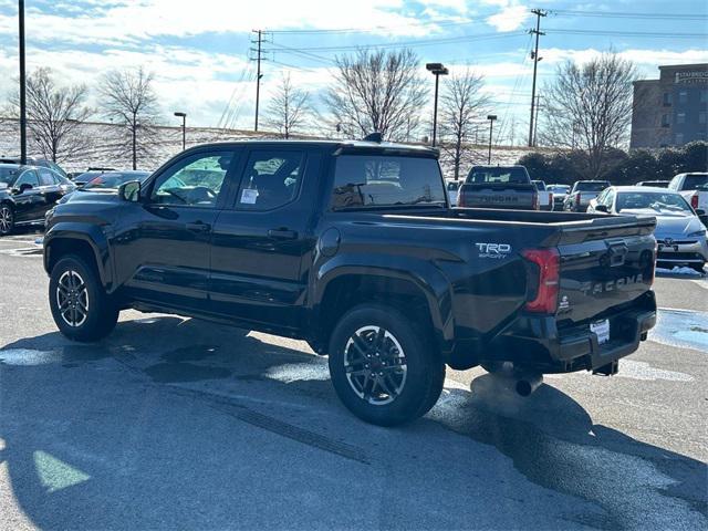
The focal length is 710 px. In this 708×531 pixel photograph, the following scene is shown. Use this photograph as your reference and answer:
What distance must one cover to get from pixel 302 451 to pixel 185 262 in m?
2.28

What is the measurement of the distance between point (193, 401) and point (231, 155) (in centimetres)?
200

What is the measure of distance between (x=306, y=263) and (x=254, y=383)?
1.26m

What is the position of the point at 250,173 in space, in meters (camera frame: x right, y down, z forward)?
(-0.83, -0.74, 5.71)

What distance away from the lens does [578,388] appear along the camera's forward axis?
5918 mm

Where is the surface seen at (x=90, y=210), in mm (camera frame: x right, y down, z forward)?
(-2499, -519, 6746)

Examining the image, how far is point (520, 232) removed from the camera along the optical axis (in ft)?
13.6

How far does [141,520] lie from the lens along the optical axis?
347 cm

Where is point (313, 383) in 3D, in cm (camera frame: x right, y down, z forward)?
(-33, 97, 588)

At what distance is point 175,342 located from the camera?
23.4ft

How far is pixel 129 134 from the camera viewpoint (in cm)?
5062

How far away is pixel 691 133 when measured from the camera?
66.0 meters

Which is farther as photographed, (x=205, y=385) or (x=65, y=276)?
(x=65, y=276)

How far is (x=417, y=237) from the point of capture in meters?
4.56

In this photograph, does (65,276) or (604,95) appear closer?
(65,276)

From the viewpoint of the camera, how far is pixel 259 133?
70438mm

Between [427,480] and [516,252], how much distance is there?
139 centimetres

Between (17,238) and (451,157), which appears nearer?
(17,238)

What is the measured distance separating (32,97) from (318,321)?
146 feet

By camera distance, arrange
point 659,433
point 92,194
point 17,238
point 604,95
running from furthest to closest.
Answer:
point 604,95
point 17,238
point 92,194
point 659,433

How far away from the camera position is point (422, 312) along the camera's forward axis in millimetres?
4812

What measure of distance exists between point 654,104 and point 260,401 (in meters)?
72.8

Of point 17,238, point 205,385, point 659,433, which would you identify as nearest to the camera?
point 659,433
